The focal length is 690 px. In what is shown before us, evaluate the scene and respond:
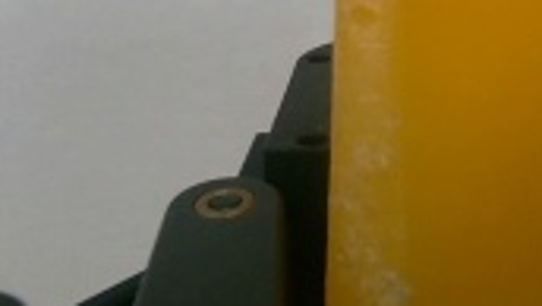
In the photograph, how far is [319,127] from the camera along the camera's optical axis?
90 millimetres

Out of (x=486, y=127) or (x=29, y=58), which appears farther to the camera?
(x=29, y=58)

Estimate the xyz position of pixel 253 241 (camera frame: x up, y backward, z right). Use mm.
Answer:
(-9, -74, -1)

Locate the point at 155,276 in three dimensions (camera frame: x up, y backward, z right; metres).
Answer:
(-0.012, -0.070, -0.010)

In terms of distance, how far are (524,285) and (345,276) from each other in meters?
0.018

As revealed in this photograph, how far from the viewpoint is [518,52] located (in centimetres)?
6.8

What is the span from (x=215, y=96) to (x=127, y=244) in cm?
4.1

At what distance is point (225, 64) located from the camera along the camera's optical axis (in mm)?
181

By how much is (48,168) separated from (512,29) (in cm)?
13.8

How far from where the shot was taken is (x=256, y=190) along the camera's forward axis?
0.082m

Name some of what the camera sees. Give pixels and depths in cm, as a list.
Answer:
- orange block [493,127]: 6.8 cm

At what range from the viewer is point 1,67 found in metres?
0.187

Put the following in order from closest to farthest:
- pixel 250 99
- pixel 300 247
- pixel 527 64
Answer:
pixel 527 64, pixel 300 247, pixel 250 99

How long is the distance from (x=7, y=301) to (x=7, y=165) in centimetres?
11.9

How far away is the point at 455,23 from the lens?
69mm

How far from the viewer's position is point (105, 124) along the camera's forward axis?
0.181m

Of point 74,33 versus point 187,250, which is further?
point 74,33

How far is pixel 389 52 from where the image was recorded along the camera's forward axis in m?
0.072
